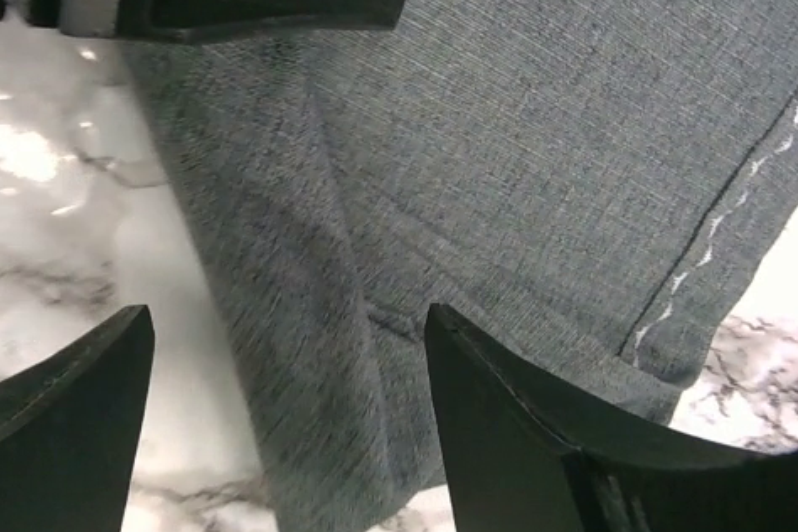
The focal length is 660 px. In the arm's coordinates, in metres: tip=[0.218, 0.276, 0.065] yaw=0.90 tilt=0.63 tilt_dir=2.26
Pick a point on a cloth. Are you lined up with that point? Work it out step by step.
Cloth: pixel (596, 115)
Going straight down, the gripper lands at: (277, 290)
Gap right in the picture: about 0.100 m
Gap up in the picture: about 0.041 m
Picture right, in the arm's axes = (cos(yaw), sin(yaw)) = (cos(0.90), sin(0.90)) = (0.622, 0.783)
Picture up, in the arm's axes = (-sin(yaw), cos(yaw)) = (-0.783, 0.622)
Move = gap right * picture right + gap up * picture up = 0.100 * (0.622, 0.783) + 0.041 * (-0.783, 0.622) = (0.030, 0.104) m
Goal = tip + move = (0.218, 0.276) + (0.030, 0.104) = (0.248, 0.380) m
Length of the move = sqrt(0.030^2 + 0.104^2) = 0.108 m
Lined up (within 0.02 m)? 0.108 >= 0.02, so no
